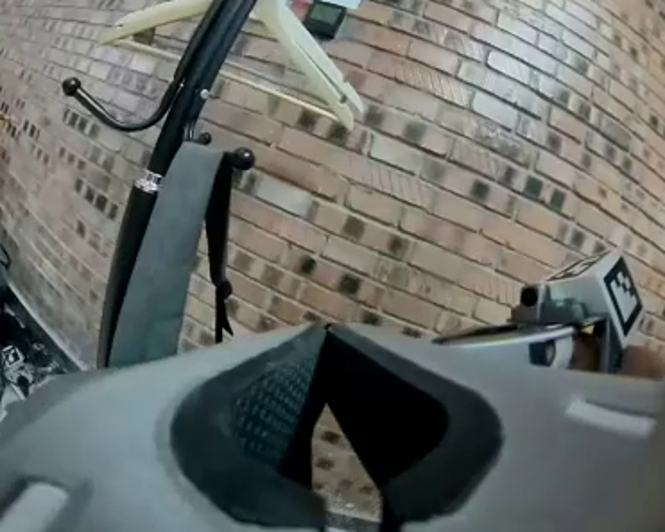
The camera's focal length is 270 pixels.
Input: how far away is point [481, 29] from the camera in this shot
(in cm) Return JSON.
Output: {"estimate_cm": 42.5}
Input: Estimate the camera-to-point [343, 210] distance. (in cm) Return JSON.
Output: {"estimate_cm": 56.3}
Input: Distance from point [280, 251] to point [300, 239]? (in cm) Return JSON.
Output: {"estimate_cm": 5.4}
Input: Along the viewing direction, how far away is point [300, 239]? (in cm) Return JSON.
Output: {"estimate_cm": 58.8}
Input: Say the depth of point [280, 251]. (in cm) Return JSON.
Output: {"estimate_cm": 60.0}
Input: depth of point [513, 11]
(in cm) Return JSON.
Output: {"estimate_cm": 39.9}
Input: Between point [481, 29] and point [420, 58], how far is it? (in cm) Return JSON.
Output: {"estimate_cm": 18.3}
